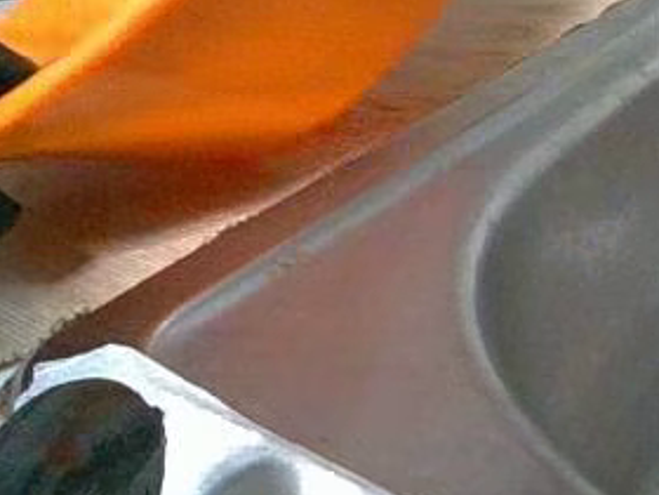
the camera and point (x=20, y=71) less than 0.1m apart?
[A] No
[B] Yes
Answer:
[A] No
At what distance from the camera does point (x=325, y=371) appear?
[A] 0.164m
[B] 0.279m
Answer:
[A] 0.164m
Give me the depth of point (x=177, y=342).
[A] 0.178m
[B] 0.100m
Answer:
[A] 0.178m
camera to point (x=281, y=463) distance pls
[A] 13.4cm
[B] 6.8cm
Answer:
[A] 13.4cm
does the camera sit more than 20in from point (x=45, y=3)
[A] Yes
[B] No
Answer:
[B] No
